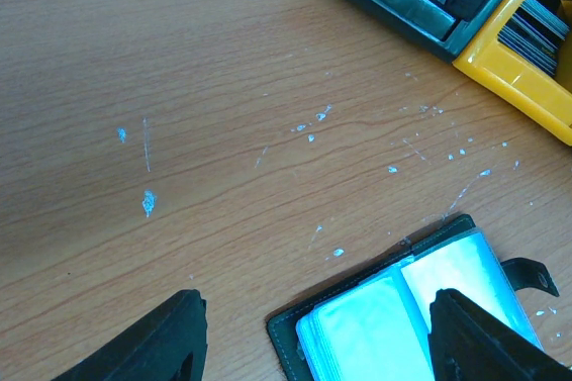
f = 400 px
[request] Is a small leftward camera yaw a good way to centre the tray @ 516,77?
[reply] No.
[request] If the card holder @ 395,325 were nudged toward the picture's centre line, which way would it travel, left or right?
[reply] Left.
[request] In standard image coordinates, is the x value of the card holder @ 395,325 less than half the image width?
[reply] No.
